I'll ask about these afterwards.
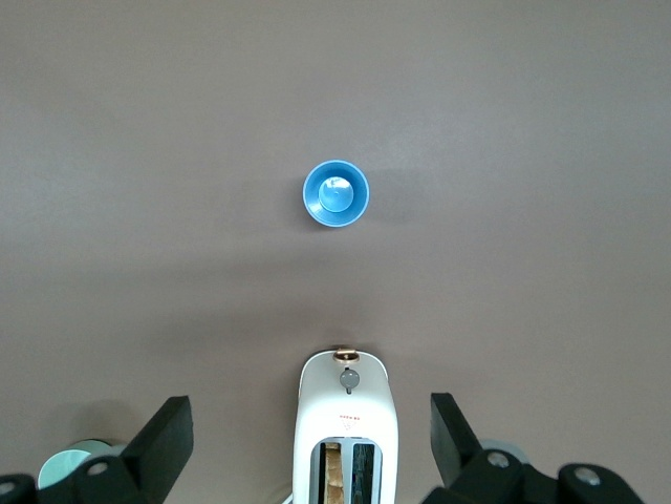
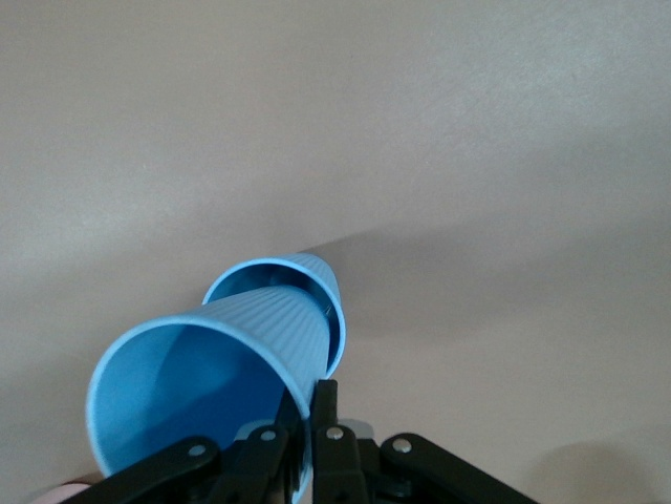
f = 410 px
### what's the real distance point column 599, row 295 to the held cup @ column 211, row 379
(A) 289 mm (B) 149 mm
(A)

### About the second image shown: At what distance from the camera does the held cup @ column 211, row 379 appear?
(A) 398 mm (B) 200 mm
(B)

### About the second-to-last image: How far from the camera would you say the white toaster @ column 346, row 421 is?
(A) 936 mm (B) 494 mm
(B)

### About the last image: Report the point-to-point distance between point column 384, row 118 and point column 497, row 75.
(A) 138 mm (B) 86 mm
(B)

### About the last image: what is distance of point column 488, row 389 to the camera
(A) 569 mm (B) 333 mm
(B)

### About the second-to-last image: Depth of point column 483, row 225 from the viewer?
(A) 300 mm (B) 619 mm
(B)

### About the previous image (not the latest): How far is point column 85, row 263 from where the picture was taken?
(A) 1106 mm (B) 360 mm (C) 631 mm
(C)

